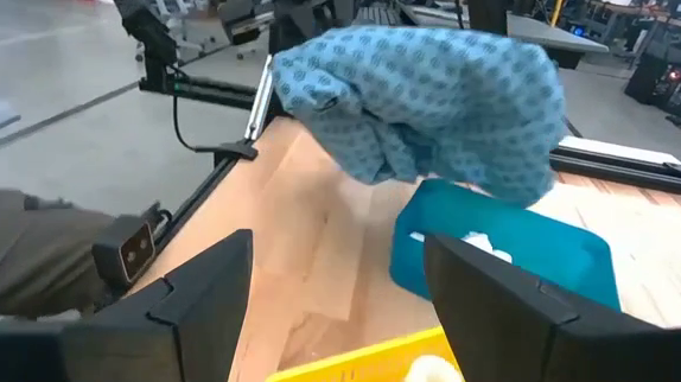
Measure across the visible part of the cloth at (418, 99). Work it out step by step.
Actual size ≈ 13.1 cm
Opposite edges: (407, 180), (429, 29)
Apparent size = √((429 − 407)² + (180 − 29)²) = 153 px
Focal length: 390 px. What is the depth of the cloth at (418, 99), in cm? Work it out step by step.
Depth = focal length × actual size ÷ apparent size = 390 × 13.1 ÷ 153 = 33.4 cm
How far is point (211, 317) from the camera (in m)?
0.069
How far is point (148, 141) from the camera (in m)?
2.289
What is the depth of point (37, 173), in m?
1.896
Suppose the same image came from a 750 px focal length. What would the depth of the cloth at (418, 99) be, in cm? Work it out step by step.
Depth = focal length × actual size ÷ apparent size = 750 × 13.1 ÷ 153 = 64.2 cm
